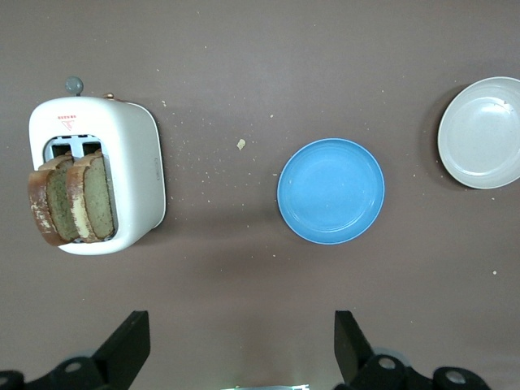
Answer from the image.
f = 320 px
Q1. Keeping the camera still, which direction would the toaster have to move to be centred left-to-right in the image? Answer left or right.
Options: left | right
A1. right

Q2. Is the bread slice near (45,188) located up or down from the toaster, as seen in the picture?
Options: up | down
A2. down

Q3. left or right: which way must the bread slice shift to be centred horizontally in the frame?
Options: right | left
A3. right

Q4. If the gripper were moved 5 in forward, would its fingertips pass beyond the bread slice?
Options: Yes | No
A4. No

